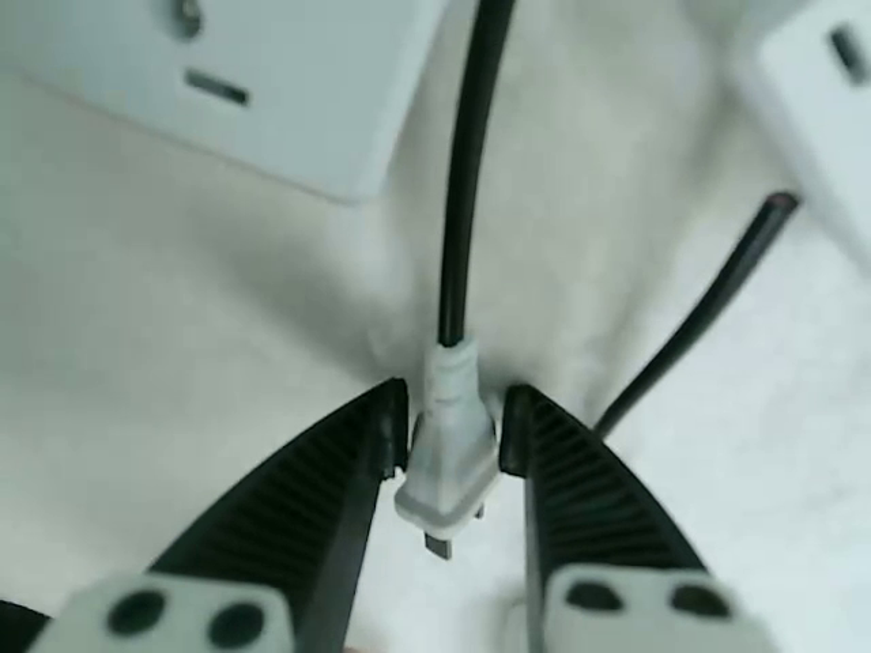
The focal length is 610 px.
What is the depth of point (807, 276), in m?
0.101
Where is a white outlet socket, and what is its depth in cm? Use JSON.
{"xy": [294, 89], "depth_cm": 6.6}
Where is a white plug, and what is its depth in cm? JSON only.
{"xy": [452, 475], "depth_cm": 12.0}
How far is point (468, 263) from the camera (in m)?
0.099
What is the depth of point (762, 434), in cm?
12.5
